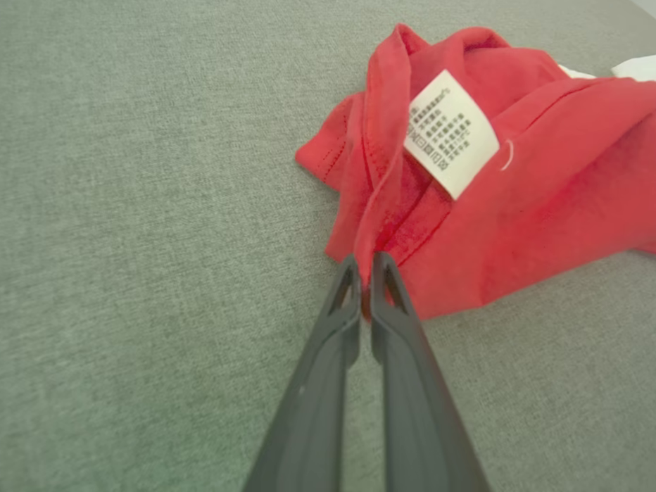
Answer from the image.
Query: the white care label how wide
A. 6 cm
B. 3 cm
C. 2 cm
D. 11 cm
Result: B
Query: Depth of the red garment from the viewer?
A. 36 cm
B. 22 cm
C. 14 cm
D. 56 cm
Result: C
